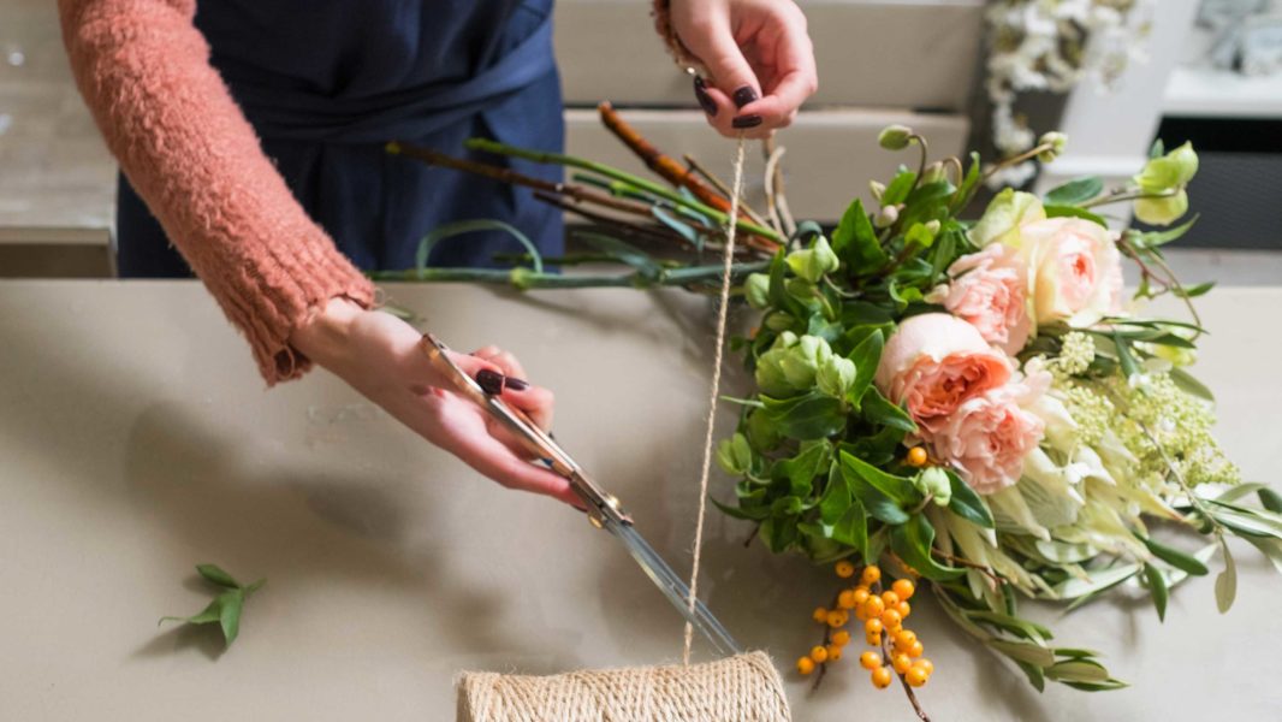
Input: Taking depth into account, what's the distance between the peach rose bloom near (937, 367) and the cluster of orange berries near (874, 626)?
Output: 14.4 centimeters
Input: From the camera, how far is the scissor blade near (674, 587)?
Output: 94.0 centimeters
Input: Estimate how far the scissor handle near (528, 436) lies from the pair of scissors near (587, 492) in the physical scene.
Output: 4.5 centimeters
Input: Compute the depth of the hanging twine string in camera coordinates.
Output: 94.6 centimeters
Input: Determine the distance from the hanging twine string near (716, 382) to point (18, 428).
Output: 44.0 centimeters
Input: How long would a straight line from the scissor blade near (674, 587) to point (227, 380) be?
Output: 34.2 centimeters
